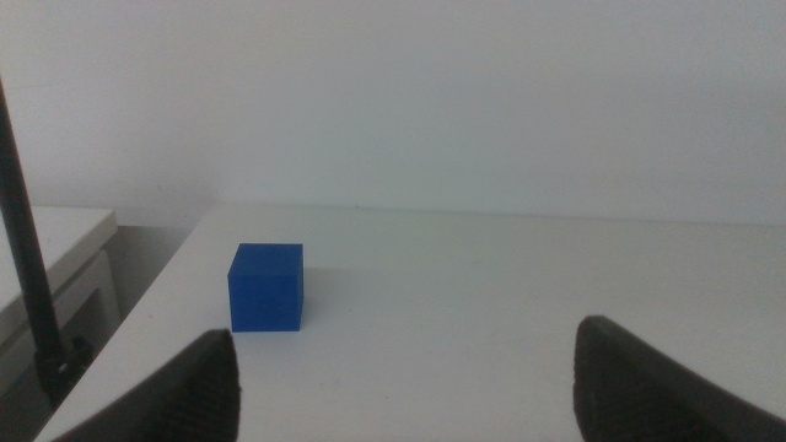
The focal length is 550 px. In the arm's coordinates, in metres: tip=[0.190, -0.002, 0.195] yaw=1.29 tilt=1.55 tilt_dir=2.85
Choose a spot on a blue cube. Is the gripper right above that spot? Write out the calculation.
Blue cube: pixel (267, 286)
Where the gripper would land: below the picture
Gap right in the picture ≈ -0.091 m
Gap up in the picture ≈ 0.269 m
Picture right, in the arm's axes = (cos(yaw), sin(yaw)) = (cos(1.29), sin(1.29)) = (0.277, 0.961)
Picture up, in the arm's axes = (-sin(yaw), cos(yaw)) = (-0.961, 0.277)
Move = gap right · picture right + gap up · picture up = -0.091 · (0.277, 0.961) + 0.269 · (-0.961, 0.277) = (-0.284, -0.013) m
New position = tip + move = (0.190, -0.002) + (-0.284, -0.013) = (-0.094, -0.015) m
Distance to move = √((-0.284)² + (-0.013)²) = 0.284 m
Lined up (within 0.02 m)? 0.284 ≥ 0.02, so no
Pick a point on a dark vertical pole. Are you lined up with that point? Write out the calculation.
Dark vertical pole: pixel (26, 265)
Where the gripper would land: below the picture
Gap right in the picture ≈ -0.286 m
Gap up in the picture ≈ 0.300 m
Picture right, in the arm's axes = (cos(yaw), sin(yaw)) = (cos(1.29), sin(1.29)) = (0.277, 0.961)
Picture up, in the arm's axes = (-sin(yaw), cos(yaw)) = (-0.961, 0.277)
Move = gap right · picture right + gap up · picture up = -0.286 · (0.277, 0.961) + 0.300 · (-0.961, 0.277) = (-0.368, -0.192) m
New position = tip + move = (0.190, -0.002) + (-0.368, -0.192) = (-0.178, -0.194) m
Distance to move = √((-0.368)² + (-0.192)²) = 0.415 m
Lined up (within 0.02 m)? 0.415 ≥ 0.02, so no
